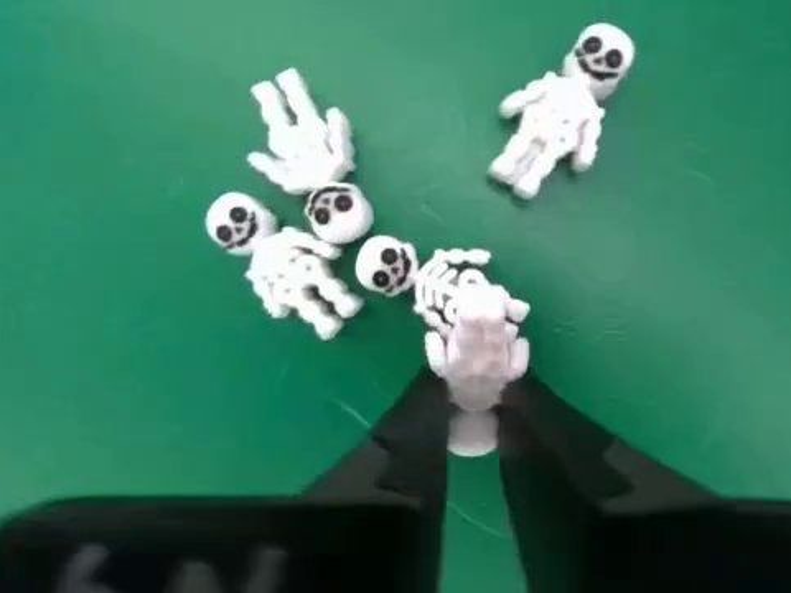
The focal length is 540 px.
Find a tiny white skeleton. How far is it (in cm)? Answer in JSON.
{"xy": [557, 106], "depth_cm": 10.3}
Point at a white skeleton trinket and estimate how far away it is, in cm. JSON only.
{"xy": [308, 163], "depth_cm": 10.5}
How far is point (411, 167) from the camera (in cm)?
11.2
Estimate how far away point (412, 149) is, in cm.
11.2
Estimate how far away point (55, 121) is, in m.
0.118
